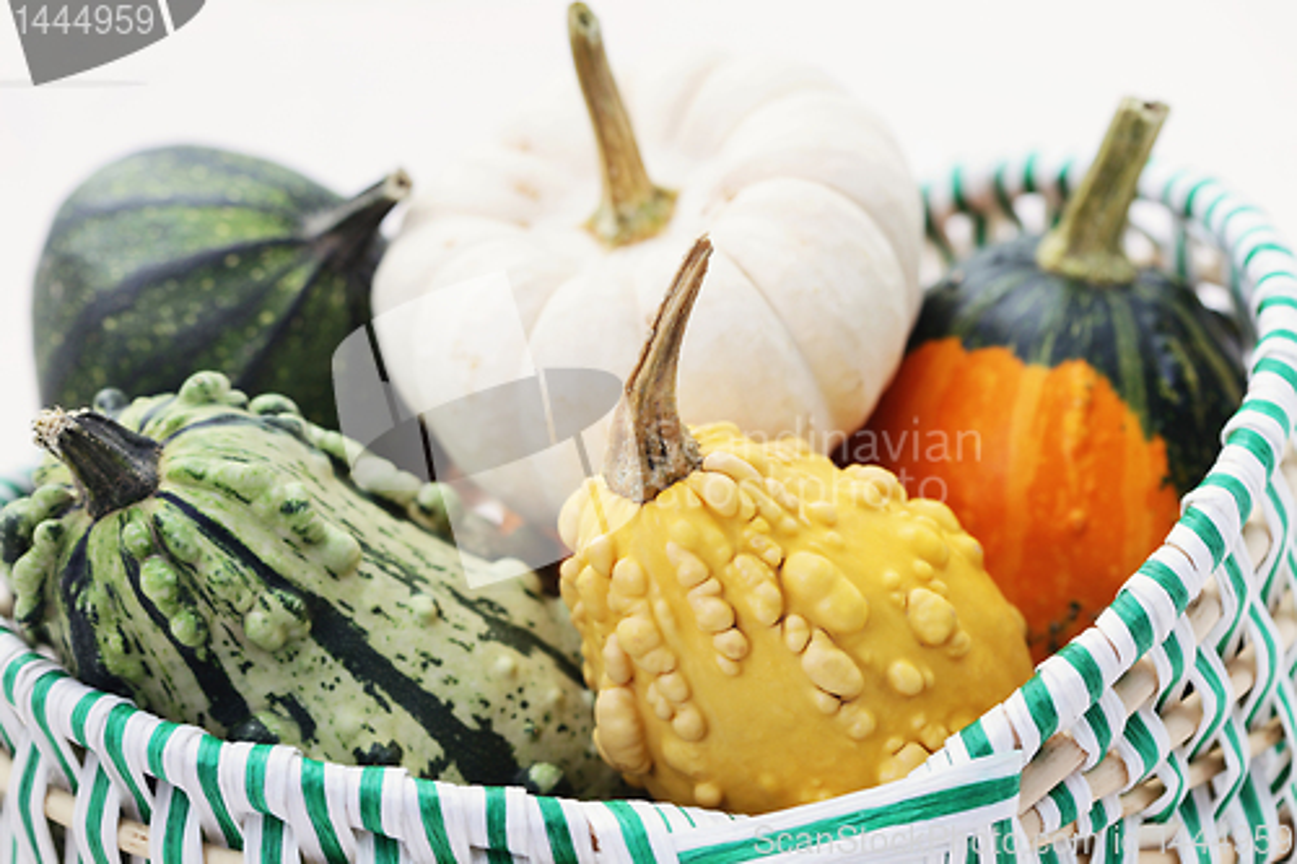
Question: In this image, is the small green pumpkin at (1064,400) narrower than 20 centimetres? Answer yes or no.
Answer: yes

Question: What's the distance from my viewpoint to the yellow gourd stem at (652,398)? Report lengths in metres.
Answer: approx. 0.271 metres

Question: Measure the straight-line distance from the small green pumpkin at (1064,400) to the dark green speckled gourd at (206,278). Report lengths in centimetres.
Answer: approx. 18.5 centimetres

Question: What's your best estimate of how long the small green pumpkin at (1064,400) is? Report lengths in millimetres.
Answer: approx. 117 millimetres

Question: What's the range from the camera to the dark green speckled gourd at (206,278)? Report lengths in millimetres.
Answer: approx. 363 millimetres

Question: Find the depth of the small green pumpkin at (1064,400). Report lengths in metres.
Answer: approx. 0.347 metres

